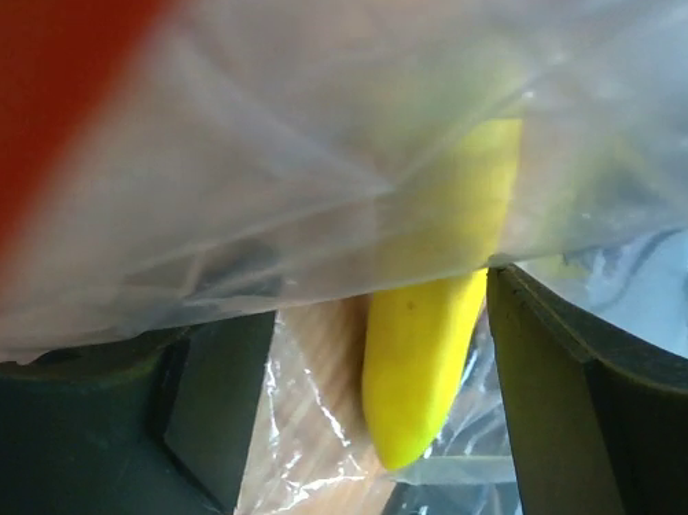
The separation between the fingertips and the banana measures 4 cm.
